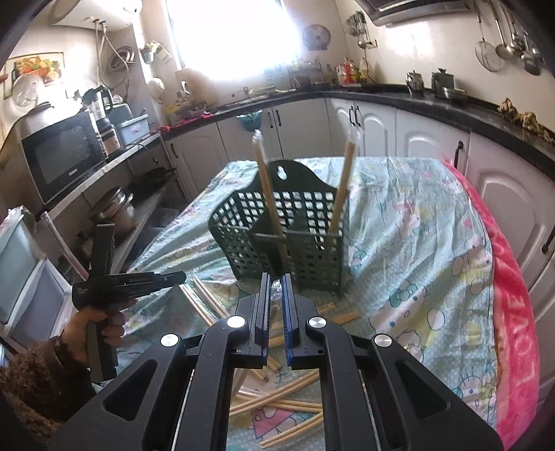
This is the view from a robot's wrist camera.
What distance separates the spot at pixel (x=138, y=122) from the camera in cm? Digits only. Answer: 108.3
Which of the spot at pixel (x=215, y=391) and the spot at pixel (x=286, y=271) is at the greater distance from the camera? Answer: spot at pixel (x=286, y=271)
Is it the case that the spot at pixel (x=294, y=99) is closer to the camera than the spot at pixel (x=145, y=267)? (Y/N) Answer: N
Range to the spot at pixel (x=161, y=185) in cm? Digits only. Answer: 130.9
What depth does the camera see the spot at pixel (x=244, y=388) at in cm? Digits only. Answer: 19.3
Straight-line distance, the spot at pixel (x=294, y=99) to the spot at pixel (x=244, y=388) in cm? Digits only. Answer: 160.2
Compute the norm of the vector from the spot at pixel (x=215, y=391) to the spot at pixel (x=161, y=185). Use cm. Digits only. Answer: 152.1
